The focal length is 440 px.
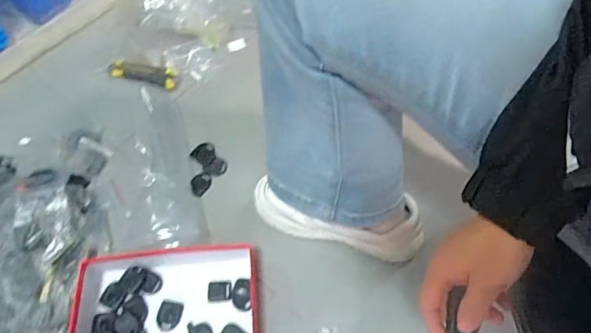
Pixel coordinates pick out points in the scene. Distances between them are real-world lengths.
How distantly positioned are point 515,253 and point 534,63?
132 mm

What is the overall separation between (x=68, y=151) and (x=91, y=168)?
45 millimetres

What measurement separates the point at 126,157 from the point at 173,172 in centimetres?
8.4

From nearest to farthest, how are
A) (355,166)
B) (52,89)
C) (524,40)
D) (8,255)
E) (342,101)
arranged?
(524,40) → (342,101) → (355,166) → (8,255) → (52,89)

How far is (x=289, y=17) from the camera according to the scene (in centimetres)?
32.1

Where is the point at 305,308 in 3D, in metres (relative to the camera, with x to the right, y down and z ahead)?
(0.014, 0.197, 0.610)

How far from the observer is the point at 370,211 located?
522 mm

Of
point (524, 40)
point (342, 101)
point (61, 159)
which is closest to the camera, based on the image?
point (524, 40)

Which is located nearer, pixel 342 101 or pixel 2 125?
pixel 342 101

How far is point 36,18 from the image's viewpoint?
81.1cm

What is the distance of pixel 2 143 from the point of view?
0.747m

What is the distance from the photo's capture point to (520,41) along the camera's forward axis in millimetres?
305

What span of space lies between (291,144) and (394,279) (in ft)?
0.861

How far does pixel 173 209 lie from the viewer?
0.636 meters

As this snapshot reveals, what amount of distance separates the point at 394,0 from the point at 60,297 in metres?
0.572

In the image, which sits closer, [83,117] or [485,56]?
[485,56]

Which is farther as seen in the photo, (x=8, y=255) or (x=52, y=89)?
(x=52, y=89)

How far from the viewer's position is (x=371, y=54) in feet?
1.026

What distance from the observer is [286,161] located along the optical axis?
0.515 m

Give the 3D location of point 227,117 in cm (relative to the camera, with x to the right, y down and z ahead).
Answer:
(-12.5, -8.8, 79.8)

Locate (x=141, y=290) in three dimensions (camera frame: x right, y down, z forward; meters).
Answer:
(-0.216, 0.174, 0.616)

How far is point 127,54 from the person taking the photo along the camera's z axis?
81.1cm

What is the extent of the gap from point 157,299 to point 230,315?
4.10 inches
